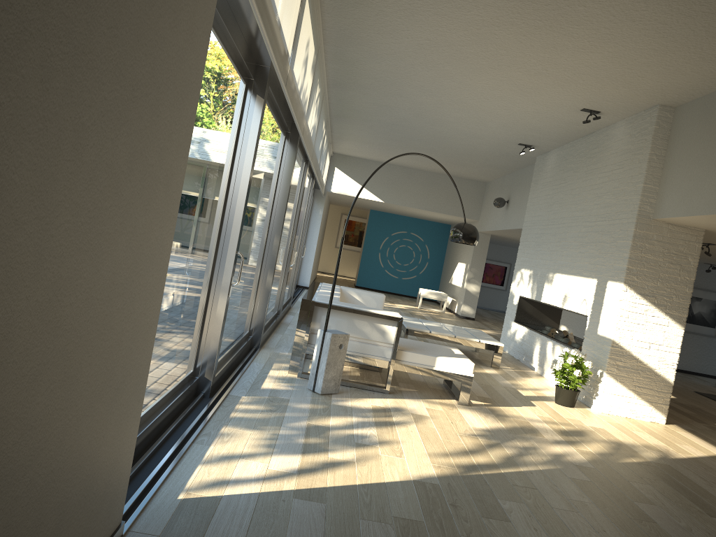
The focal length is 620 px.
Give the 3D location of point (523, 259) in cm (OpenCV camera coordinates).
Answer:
(251, -2, 942)

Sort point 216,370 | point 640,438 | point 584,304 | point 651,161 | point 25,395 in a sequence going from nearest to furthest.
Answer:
point 25,395
point 216,370
point 640,438
point 651,161
point 584,304

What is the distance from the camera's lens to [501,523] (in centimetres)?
294

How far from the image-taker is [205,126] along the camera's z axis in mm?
3216

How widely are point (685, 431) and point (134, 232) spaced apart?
5.90m

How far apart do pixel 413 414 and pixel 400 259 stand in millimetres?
12576

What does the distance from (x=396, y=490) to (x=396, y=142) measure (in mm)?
8416

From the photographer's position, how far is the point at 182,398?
12.2ft

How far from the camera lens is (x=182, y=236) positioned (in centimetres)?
316

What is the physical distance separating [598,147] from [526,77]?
1.87 m

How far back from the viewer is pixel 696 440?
562cm

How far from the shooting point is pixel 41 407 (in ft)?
4.43

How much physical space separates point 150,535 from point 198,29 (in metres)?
1.76

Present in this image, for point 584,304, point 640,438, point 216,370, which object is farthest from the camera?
point 584,304

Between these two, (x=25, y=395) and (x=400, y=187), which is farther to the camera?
(x=400, y=187)

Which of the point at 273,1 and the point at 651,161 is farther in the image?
the point at 651,161

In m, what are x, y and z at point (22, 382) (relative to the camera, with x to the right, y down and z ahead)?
(-0.67, 0.24, 1.24)

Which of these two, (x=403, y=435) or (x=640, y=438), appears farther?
(x=640, y=438)

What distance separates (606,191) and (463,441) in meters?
3.86

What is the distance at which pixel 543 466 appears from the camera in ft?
13.0

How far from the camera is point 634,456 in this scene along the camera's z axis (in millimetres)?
4655

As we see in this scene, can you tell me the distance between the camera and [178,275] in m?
3.23

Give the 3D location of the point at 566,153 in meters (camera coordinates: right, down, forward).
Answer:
(2.82, -1.44, 8.37)
